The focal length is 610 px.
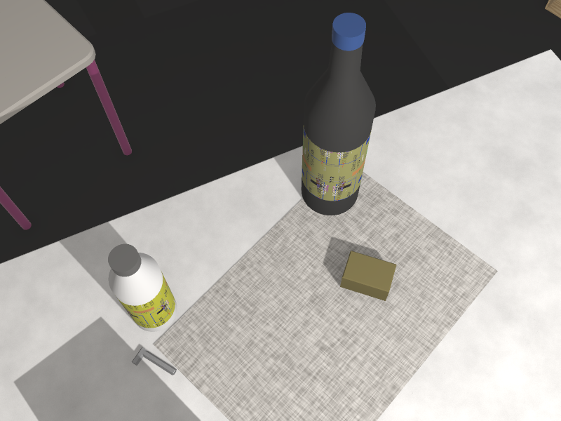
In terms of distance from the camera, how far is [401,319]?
73.4cm

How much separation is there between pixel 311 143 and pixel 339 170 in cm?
4.9

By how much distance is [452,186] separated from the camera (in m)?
0.82

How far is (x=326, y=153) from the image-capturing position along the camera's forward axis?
0.67 meters

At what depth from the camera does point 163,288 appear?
2.178 ft

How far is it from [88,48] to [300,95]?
74.9 centimetres

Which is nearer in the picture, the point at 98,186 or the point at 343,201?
the point at 343,201

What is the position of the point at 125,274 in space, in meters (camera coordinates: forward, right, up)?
(0.603, -0.152, -0.063)

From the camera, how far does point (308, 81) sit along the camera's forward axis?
2.09 m

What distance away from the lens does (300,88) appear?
2.08 meters

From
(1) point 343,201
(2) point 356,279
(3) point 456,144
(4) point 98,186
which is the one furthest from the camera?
(4) point 98,186

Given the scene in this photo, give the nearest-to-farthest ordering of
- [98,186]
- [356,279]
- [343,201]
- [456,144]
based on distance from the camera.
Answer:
[356,279], [343,201], [456,144], [98,186]

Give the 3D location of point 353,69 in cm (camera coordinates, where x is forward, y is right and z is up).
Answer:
(58.3, 6.9, 13.4)

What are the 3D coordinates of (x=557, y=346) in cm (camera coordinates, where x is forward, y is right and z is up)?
(71.9, 32.4, -15.9)

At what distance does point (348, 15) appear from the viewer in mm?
557

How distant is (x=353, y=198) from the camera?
30.89 inches

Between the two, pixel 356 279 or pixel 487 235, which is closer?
pixel 356 279

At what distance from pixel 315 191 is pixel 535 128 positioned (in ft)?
1.13

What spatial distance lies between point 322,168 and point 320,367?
23.0 cm

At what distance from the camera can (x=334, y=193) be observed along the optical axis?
29.44 inches

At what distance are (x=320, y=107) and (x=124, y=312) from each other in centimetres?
34.5

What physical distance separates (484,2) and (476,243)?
1.75 metres
